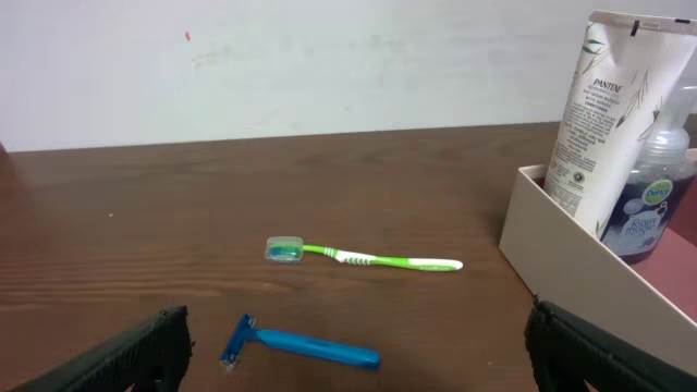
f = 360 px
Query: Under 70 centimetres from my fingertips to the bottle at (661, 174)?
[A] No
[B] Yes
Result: B
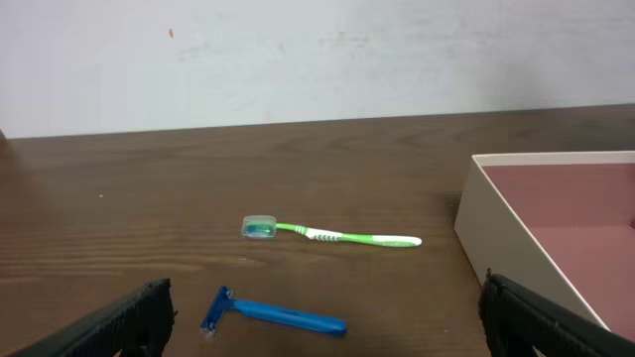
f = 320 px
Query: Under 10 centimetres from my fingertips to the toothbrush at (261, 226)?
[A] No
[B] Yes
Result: A
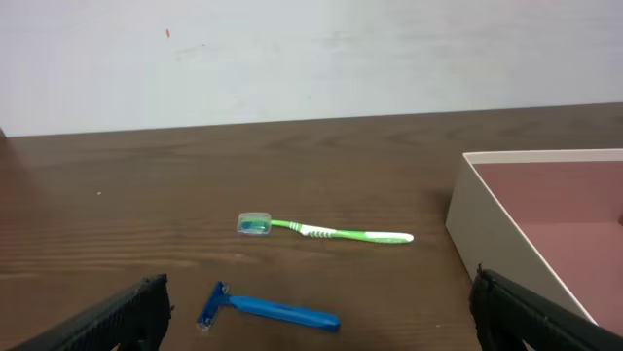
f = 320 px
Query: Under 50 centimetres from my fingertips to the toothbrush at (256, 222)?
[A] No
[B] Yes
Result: B
